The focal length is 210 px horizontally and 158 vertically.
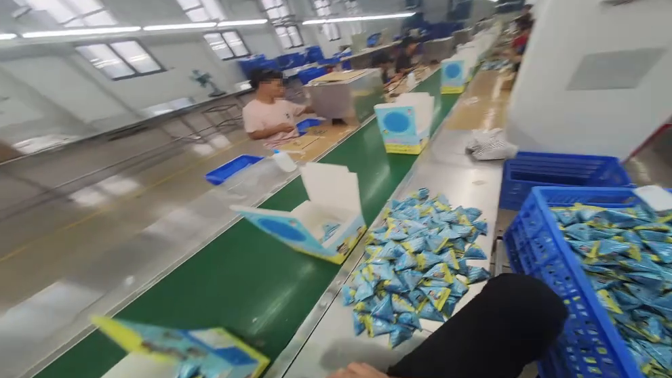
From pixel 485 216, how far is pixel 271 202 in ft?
3.372

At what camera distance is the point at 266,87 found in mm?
1715

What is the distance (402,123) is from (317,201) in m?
0.697

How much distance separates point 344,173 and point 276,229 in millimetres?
291

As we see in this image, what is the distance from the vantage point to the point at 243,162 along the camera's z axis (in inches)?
71.90

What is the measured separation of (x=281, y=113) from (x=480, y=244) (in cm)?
191.1

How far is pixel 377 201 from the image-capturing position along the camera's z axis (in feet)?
4.955

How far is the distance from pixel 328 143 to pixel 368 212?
0.756 m

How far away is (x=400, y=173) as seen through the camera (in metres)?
1.365

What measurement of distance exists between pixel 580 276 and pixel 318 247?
64.6 centimetres

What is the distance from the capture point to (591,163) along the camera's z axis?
1.148 metres

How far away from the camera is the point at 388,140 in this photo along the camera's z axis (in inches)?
47.44

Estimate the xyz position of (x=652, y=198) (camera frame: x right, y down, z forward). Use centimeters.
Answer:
(87.4, 3.3, 41.9)

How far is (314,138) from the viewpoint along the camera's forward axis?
1839 millimetres

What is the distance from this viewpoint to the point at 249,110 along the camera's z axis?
181.5cm

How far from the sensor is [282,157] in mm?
1281

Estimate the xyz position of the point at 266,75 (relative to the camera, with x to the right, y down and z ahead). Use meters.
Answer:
(-0.465, -1.054, 1.675)

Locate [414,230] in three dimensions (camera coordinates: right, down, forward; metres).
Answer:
(0.242, 0.173, 0.619)
